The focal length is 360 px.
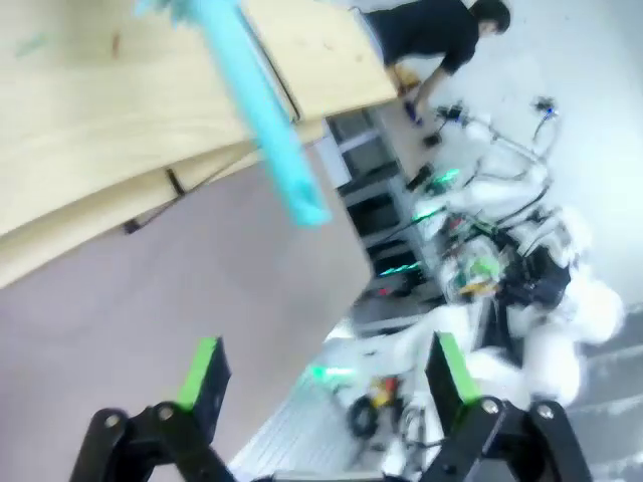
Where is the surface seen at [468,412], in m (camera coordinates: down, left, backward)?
(0.047, -0.042, -0.091)

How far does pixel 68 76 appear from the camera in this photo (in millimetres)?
167

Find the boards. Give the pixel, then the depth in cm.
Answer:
[90, 111], 17.8 cm

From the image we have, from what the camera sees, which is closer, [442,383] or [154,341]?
[442,383]

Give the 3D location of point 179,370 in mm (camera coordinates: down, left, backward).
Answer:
(198, 229, -532)

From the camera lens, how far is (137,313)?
49.8cm

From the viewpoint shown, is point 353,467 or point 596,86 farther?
point 596,86

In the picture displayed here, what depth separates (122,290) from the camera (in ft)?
1.598

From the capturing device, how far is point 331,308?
0.889 m

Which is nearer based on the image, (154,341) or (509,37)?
(154,341)

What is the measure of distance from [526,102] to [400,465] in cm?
277.6

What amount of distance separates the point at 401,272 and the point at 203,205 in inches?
68.14

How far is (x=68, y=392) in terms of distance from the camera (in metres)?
0.378

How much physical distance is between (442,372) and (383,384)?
1.109 metres

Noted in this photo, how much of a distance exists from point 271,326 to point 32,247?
1.668 ft

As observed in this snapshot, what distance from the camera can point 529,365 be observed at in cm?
57.8

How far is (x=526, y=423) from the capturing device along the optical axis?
86 mm

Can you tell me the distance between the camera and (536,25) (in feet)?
7.052
